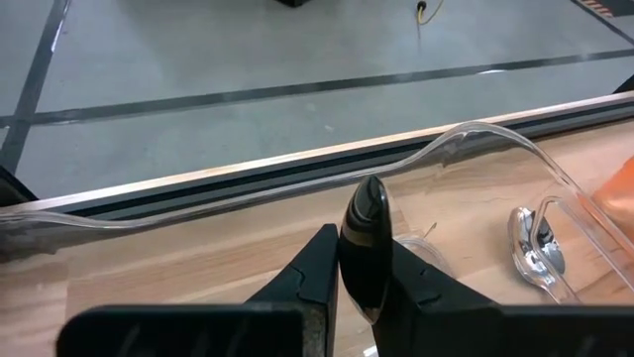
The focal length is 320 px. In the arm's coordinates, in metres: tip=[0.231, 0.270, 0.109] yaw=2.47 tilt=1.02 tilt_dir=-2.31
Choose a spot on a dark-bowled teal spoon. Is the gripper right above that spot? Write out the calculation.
Dark-bowled teal spoon: at (366, 233)
Going straight down, the gripper lands at: (349, 237)
Error right in the image: about -0.001 m
Error up in the image: about -0.013 m
Image right, in the arm's axes = (cos(yaw), sin(yaw)) = (cos(2.47), sin(2.47)) = (-0.783, 0.622)
Image up, in the arm's axes = (-sin(yaw), cos(yaw)) = (-0.622, -0.783)
Move = error right * image right + error up * image up = -0.001 * (-0.783, 0.622) + (-0.013) * (-0.622, -0.783) = (0.009, 0.010) m
New position = tip + move = (0.231, 0.270) + (0.009, 0.010) = (0.240, 0.280) m
Length of the move = sqrt(0.009^2 + 0.010^2) = 0.013 m
Lined up (within 0.02 m)? 0.013 < 0.02, so yes
